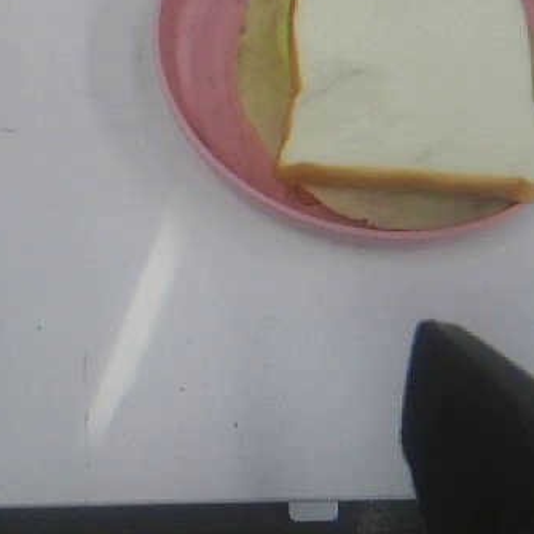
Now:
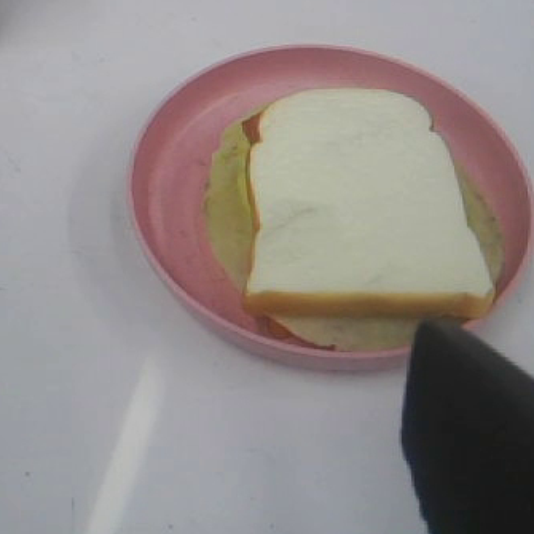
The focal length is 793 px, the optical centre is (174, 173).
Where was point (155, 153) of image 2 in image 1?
out of view
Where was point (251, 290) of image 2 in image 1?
[284, 161]
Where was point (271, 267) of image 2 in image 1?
[309, 136]
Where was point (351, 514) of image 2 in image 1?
[366, 389]
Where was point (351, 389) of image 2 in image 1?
[379, 263]
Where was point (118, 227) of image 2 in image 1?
[141, 68]
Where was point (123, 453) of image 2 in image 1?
[137, 313]
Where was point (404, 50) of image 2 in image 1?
out of view
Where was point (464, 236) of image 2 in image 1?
[529, 114]
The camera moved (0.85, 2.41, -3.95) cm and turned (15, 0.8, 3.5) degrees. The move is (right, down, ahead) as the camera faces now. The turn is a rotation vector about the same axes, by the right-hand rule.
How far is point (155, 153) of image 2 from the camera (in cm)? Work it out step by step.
Same point in image 1: out of view, so can't triangulate
Estimated depth ≈ 44.9 cm
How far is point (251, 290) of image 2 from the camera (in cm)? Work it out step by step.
Same point in image 1: (284, 161)
Lens distortion: small
Corrected for the turn = (284, 161) rotated by (-15, -0.8, -3.5) degrees = (281, 366)
Shift in y = 366 − 290 = 76 px
Pixels from centre = 366 − 173 = 193 px
Depth = (focal length × move down − pixels from centre × move ahead) ÷ shift = (793 × 2.41 − 193 × (-3.95)) ÷ 76 = (1911.13 − (-762.35)) ÷ 76 = 2673.48 ÷ 76 = 35.2 cm
